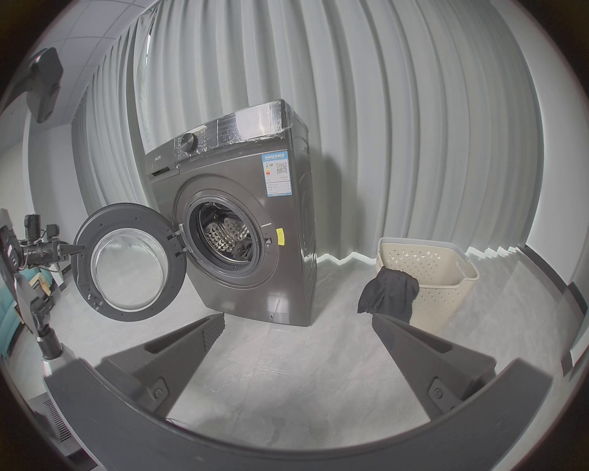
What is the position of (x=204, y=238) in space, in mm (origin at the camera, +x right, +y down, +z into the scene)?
(-399, 15, 647)

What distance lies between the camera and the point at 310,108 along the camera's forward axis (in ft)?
2.417

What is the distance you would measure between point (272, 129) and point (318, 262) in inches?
37.18

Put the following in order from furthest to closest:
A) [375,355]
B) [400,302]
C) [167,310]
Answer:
[167,310]
[375,355]
[400,302]

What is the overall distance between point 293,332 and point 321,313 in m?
0.174

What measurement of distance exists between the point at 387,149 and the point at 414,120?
23.7 centimetres

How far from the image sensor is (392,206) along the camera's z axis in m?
0.914

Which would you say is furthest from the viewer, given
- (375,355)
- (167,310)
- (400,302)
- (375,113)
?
(167,310)

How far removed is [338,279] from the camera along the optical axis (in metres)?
0.951

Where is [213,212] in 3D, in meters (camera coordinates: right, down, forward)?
(-0.449, -0.123, 0.813)

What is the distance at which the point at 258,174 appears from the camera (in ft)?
1.301

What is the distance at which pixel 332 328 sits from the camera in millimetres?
657

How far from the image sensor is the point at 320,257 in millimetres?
1148

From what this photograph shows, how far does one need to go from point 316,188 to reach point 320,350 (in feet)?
2.766

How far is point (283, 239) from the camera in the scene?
1.548 ft

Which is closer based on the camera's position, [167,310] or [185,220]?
[185,220]

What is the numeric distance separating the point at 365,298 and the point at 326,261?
636 millimetres

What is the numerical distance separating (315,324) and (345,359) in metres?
0.213

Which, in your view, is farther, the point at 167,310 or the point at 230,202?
the point at 167,310

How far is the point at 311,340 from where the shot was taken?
619mm

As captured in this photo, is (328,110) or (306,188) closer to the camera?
(306,188)

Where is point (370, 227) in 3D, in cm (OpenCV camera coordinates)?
(49.5, -4.7, 98.8)

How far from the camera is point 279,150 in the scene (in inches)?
14.12
